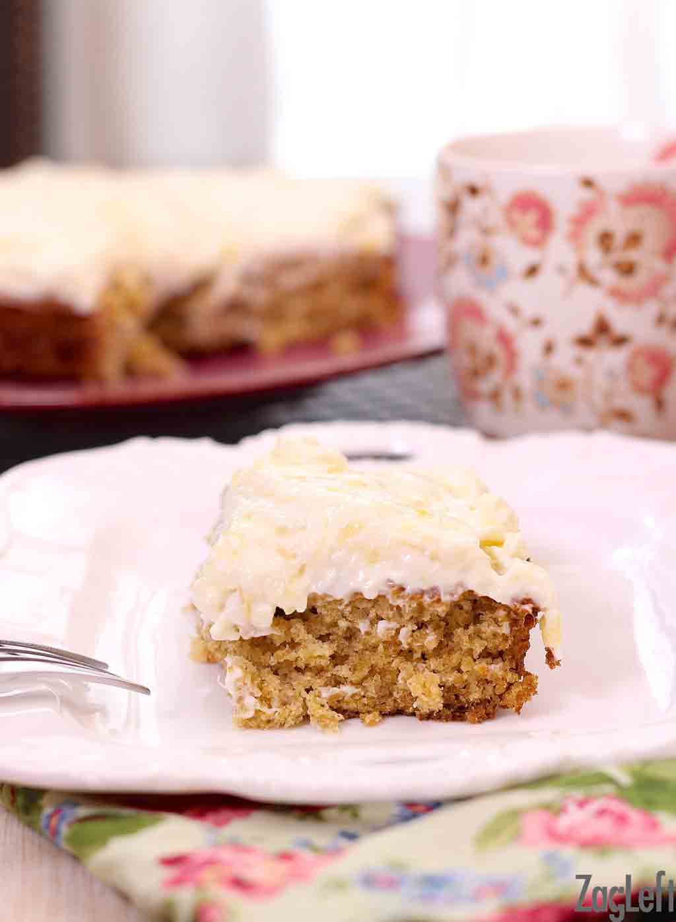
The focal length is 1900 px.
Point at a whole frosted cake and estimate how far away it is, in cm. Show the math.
Position in the image: (369, 594)
Opposite edges: (200, 570), (557, 620)
Apparent size = sqrt((557 - 200)^2 + (620 - 570)^2) = 360 px
Physical size ≈ 7.2 cm
Depth = focal length * physical size / apparent size = 1900 * 7.2 / 360 = 38.0 cm
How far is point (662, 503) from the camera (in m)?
0.44
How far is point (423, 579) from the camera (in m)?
0.38
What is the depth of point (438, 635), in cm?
38.2
